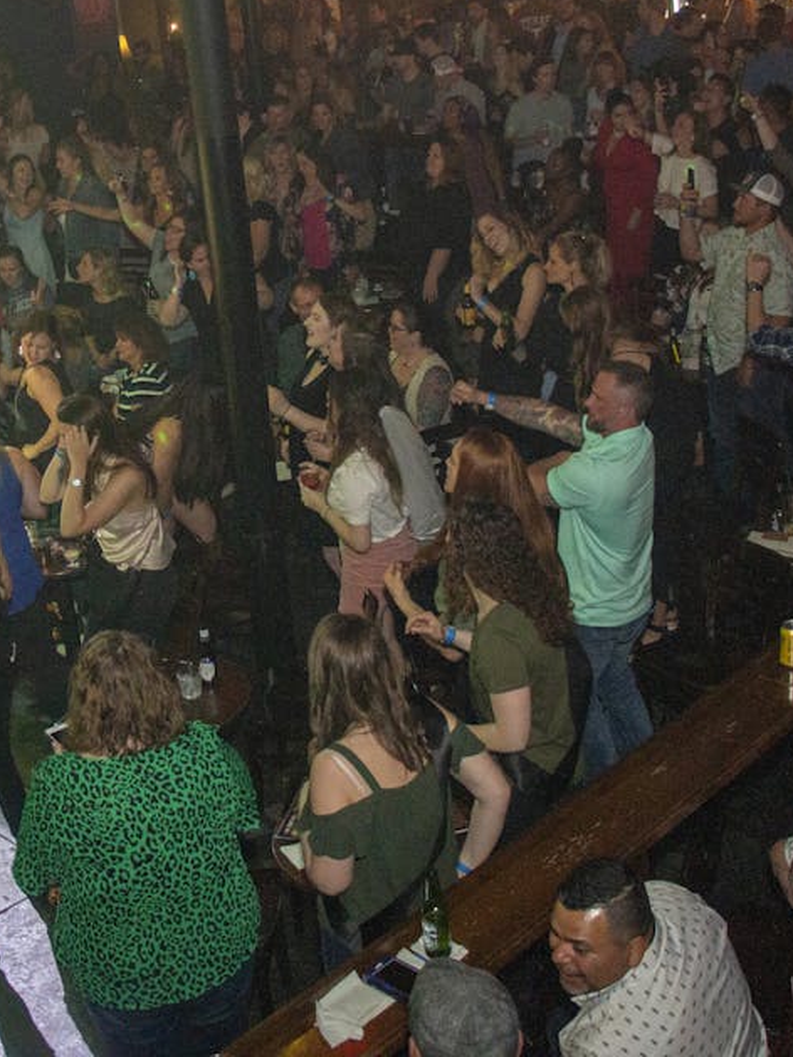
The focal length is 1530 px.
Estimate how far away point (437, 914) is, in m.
3.383
